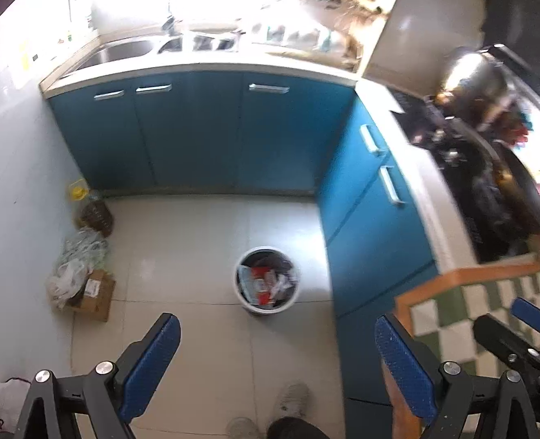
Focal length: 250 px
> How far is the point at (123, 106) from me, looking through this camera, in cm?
Depth: 71.7 cm.
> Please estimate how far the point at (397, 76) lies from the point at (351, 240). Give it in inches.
Looks like 27.1 in.
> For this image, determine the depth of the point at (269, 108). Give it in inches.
That's 32.3 in.
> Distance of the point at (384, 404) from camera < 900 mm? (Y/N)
Y
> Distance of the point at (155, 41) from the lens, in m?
The camera is 0.807 m from the point at (155, 41).
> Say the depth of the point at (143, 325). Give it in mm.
The camera is 841 mm from the point at (143, 325).
